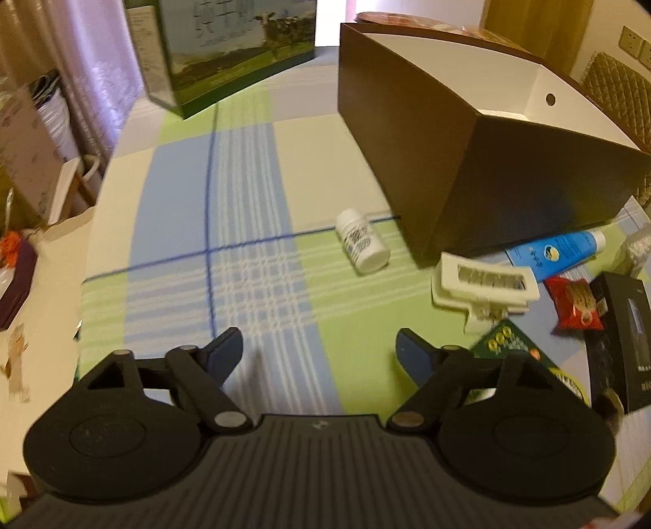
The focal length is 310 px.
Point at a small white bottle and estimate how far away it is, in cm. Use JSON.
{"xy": [367, 252], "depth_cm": 20.6}
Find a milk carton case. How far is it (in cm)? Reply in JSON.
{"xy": [199, 52], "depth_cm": 27.1}
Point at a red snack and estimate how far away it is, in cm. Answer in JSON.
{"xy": [573, 298], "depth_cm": 18.7}
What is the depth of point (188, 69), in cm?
27.6
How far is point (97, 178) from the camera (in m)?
1.02
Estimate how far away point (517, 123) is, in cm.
12.1
